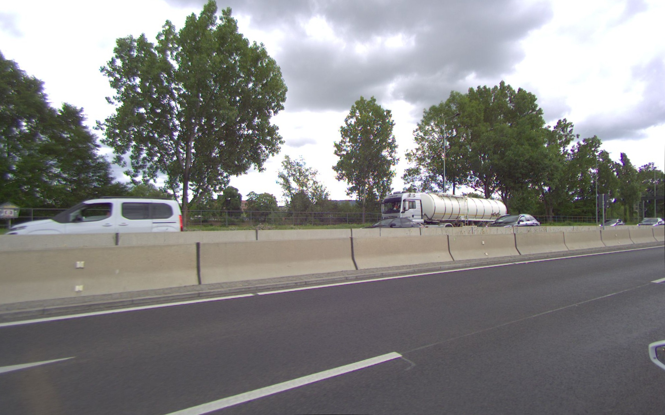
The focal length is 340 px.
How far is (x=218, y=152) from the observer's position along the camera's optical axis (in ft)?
97.3

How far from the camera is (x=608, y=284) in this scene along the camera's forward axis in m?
7.20

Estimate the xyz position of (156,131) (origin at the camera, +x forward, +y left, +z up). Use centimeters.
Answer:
(2959, 1550, 658)

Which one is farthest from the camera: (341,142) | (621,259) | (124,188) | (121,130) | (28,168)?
(341,142)

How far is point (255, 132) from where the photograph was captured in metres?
29.6

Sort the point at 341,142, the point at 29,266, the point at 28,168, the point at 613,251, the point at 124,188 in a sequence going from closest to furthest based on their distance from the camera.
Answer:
the point at 29,266, the point at 613,251, the point at 28,168, the point at 124,188, the point at 341,142

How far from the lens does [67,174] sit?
1091 inches

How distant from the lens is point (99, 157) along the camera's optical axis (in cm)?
2806

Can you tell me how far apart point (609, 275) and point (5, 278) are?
11820 mm

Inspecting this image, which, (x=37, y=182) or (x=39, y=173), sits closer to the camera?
(x=39, y=173)

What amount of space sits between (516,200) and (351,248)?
57612 millimetres

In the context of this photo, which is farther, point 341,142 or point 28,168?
point 341,142

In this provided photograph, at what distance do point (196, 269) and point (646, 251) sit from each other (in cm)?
1635

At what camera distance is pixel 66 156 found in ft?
80.7

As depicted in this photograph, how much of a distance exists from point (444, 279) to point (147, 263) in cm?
586

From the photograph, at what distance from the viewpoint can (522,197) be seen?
187 feet

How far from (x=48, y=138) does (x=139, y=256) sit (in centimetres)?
2346

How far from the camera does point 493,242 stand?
11.4 metres

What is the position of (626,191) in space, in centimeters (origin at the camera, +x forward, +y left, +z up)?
(6675, -5707, 347)

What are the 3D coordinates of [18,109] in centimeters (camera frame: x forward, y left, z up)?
(2126, 1972, 601)

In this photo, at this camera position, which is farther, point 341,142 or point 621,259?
point 341,142

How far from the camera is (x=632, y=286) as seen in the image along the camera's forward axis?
7.05 m

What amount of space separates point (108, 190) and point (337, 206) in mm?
23490
